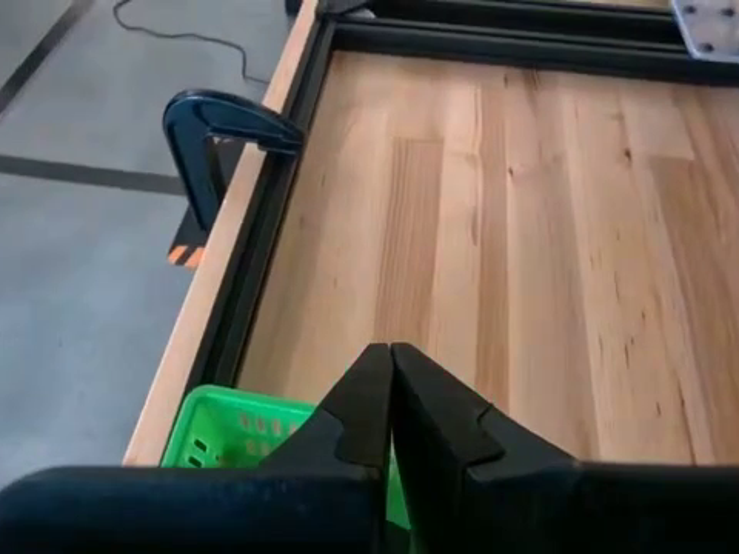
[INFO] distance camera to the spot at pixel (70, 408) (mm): 1098
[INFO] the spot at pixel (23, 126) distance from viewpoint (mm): 1602
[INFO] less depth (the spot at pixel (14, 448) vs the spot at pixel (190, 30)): spot at pixel (14, 448)
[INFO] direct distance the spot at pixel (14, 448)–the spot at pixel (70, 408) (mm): 131
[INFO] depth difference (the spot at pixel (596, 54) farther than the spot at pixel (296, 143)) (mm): 77
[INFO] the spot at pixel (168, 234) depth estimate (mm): 1382
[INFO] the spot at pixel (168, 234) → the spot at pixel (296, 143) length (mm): 1176
